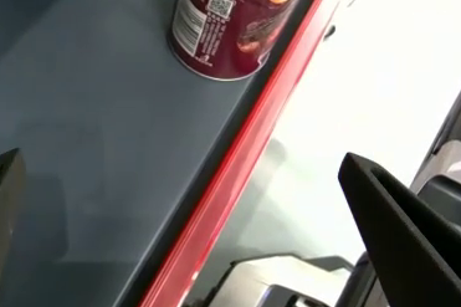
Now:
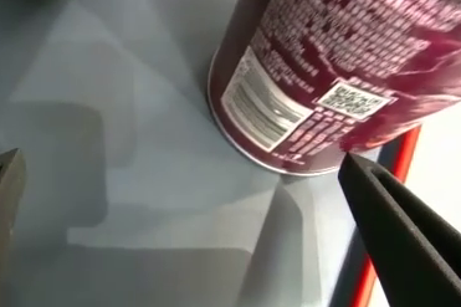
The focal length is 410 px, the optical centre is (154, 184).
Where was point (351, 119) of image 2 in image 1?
[223, 20]
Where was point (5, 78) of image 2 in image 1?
[49, 6]
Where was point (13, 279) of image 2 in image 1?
[39, 104]
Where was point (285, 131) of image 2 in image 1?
[197, 34]
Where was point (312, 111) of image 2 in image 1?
[206, 15]
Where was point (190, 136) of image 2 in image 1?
[152, 48]
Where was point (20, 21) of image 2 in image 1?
out of view
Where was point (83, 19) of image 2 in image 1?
out of view
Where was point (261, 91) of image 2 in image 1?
[185, 8]
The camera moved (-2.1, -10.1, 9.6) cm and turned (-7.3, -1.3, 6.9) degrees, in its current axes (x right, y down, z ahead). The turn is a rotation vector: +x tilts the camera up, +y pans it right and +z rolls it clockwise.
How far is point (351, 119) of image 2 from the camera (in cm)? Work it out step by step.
In image 1: (223, 20)
Lens distortion: small
Corrected for the turn = (223, 20) rotated by (7.3, 1.3, -6.9) degrees = (212, -53)
Parallax in y = -53 - 119 = -172 px
Pixels from centre = -53 - 184 = -237 px
Depth = (focal length · move down - pixels from centre · move ahead) / parallax = (410 · (-10.1) - (-237) · 9.6) / (-172) = (-4141 - (-2275.2)) / (-172) = -1865.8 / (-172) = 10.8 cm
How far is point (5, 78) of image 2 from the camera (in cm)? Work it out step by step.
In image 1: (49, 6)
Lens distortion: small
Corrected for the turn = (49, 6) rotated by (7.3, 1.3, -6.9) degrees = (27, -44)
Parallax in y = -44 - 78 = -122 px
Pixels from centre = -44 - 184 = -228 px
Depth = (focal length · move down - pixels from centre · move ahead) / parallax = (410 · (-10.1) - (-228) · 9.6) / (-122) = (-4141 - (-2188.8)) / (-122) = -1952.2 / (-122) = 16.0 cm
